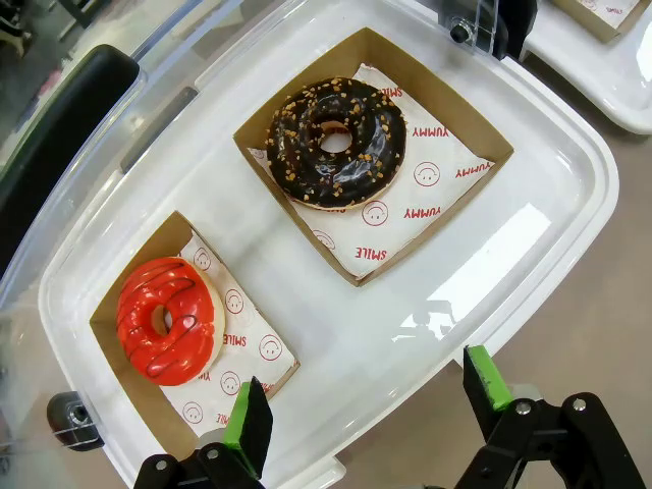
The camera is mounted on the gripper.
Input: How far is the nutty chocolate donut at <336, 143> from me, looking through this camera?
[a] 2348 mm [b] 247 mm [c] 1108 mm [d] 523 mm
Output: [b] 247 mm
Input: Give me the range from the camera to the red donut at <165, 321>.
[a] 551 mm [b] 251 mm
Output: [b] 251 mm
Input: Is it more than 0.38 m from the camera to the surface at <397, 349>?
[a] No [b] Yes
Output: [a] No
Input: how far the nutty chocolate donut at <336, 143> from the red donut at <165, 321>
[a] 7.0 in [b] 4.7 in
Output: [a] 7.0 in
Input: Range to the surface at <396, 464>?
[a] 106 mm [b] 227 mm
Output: [b] 227 mm
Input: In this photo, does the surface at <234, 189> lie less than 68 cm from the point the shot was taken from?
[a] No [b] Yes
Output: [b] Yes
